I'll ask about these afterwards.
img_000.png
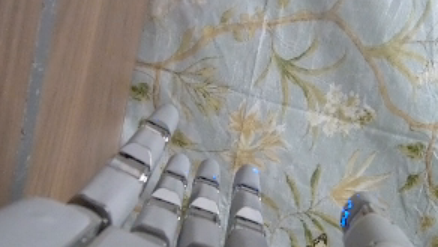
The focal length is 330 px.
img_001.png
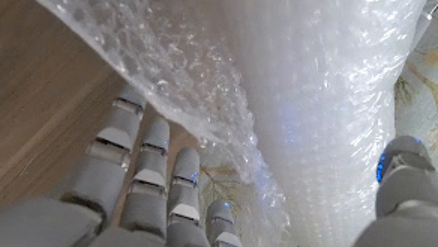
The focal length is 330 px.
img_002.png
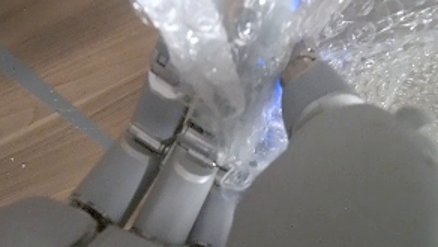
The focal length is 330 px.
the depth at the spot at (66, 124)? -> About 365mm
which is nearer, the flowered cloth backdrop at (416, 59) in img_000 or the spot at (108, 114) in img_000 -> The spot at (108, 114) in img_000
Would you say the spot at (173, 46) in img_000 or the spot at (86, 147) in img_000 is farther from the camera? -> The spot at (173, 46) in img_000
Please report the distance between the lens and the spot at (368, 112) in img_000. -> About 520mm
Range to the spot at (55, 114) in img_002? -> About 348mm
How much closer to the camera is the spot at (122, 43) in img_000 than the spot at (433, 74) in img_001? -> 177mm
